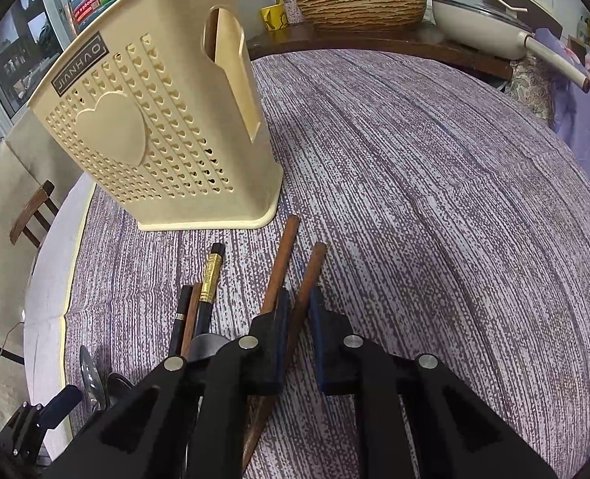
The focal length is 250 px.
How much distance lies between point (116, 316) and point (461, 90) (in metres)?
0.447

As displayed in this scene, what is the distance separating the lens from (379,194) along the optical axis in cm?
15.7

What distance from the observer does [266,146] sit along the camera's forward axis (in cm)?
15.2

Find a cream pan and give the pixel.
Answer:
[480, 28]

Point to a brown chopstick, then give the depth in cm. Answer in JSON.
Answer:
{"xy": [311, 269], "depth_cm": 13.5}

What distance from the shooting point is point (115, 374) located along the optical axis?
0.385ft

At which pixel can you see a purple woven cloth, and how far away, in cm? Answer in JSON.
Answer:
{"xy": [436, 199], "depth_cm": 14.6}

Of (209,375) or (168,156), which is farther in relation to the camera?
(168,156)

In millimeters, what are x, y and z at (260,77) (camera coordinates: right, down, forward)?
(-56, -256, 321)

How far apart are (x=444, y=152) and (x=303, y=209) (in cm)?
13.0

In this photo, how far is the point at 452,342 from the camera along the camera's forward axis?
0.325 ft

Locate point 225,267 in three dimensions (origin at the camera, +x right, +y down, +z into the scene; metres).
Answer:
(-0.044, 0.018, 0.151)

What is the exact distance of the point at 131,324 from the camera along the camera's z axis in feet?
0.462

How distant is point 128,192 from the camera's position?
146 mm

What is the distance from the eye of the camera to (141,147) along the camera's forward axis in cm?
10.4

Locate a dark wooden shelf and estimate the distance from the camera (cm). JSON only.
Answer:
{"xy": [376, 42], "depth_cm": 39.5}

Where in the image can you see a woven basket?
[360,6]

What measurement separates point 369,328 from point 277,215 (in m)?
0.094

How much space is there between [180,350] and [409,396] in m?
0.121

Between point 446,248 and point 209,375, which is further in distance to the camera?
point 446,248

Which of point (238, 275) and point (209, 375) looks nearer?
point (209, 375)

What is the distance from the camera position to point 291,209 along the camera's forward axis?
0.542 ft
